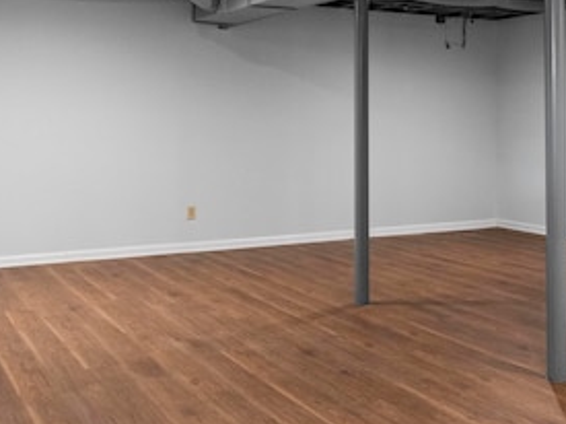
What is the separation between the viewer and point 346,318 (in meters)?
4.98

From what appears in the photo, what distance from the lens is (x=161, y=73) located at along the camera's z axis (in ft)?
23.9

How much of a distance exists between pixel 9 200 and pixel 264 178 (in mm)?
2416

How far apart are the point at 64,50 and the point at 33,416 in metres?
4.29

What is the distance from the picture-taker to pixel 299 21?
311 inches

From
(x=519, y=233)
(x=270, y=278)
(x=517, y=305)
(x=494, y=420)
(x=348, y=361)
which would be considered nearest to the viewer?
(x=494, y=420)

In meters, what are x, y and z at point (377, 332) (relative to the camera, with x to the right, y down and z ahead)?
(0.57, 0.71, 4.64)

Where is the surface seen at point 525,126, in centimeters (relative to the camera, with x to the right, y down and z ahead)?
(275, -97, 862)

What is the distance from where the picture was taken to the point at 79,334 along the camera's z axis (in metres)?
4.67

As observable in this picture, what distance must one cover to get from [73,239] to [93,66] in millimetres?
1568

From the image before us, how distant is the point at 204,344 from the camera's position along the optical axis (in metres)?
4.42

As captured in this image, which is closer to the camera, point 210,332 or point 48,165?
point 210,332

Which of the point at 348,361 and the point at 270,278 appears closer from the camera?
the point at 348,361

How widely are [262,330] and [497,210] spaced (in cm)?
514

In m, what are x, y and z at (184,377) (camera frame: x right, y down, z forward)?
(-0.48, 0.80, 3.86)

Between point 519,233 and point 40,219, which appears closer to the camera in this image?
point 40,219

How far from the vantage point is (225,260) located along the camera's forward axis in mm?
7096

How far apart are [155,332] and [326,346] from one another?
1.05m

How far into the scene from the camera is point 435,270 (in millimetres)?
6480

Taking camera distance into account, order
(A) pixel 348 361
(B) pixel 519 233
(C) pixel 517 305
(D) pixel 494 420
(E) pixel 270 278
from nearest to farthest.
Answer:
(D) pixel 494 420 → (A) pixel 348 361 → (C) pixel 517 305 → (E) pixel 270 278 → (B) pixel 519 233

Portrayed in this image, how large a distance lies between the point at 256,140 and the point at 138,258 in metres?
1.65

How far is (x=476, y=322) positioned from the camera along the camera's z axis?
15.9 ft

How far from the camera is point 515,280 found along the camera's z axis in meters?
6.04
